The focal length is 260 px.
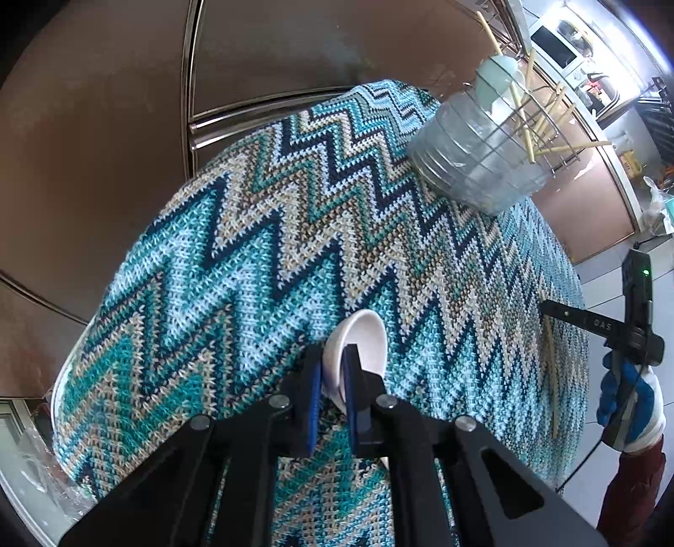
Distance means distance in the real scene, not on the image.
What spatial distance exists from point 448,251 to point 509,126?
12.0 cm

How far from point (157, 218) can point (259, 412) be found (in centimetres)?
11.2

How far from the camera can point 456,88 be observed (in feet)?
1.797

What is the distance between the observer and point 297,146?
16.9cm

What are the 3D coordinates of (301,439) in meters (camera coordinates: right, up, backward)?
(-0.009, -0.046, -0.066)

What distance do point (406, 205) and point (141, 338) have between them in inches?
7.85

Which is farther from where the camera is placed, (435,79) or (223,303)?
(435,79)

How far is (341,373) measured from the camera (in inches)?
4.23

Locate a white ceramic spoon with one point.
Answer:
(364, 343)

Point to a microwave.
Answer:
[555,38]

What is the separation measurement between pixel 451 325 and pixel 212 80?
0.957 ft

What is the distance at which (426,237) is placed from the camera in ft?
0.625

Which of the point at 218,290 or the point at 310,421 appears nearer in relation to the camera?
the point at 310,421

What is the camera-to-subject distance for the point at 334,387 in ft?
0.350

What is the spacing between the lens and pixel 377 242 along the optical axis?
16.7 centimetres

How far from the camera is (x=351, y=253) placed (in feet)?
0.513

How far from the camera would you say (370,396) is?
86mm

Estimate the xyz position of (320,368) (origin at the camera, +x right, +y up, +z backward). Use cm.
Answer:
(-0.6, -3.5, -10.3)

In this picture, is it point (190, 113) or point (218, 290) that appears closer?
point (218, 290)
